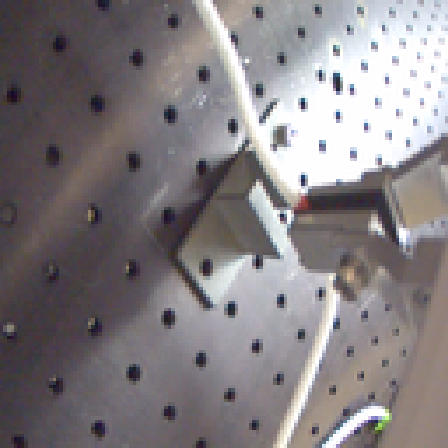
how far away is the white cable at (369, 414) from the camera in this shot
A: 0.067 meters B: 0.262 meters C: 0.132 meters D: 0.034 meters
B
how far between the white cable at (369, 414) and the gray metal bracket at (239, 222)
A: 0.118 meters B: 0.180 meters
B
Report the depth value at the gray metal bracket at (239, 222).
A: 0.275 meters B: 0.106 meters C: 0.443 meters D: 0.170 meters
D
